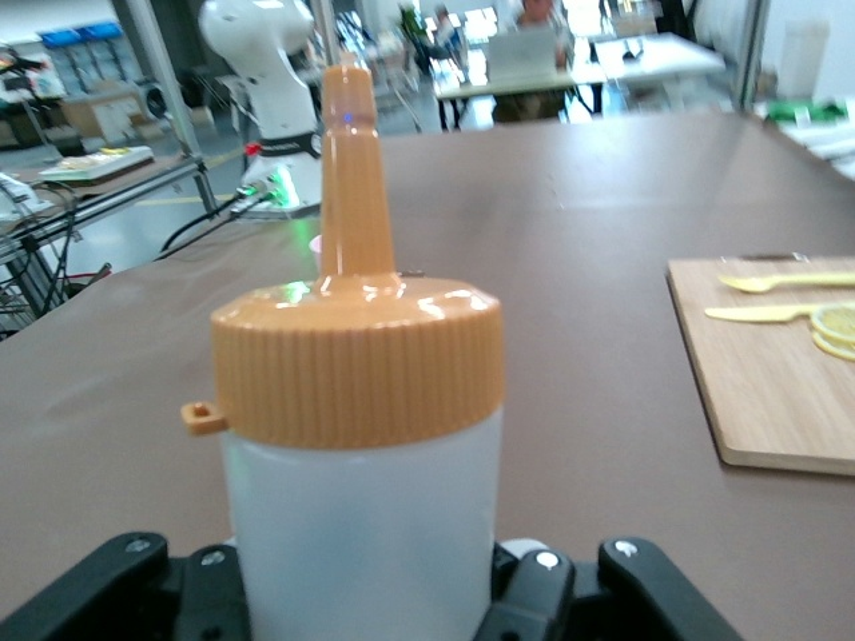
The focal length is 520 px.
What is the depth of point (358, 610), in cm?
8.5
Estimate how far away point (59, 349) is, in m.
0.677
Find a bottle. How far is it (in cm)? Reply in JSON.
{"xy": [357, 407], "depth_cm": 7.6}
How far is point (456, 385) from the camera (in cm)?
8.3
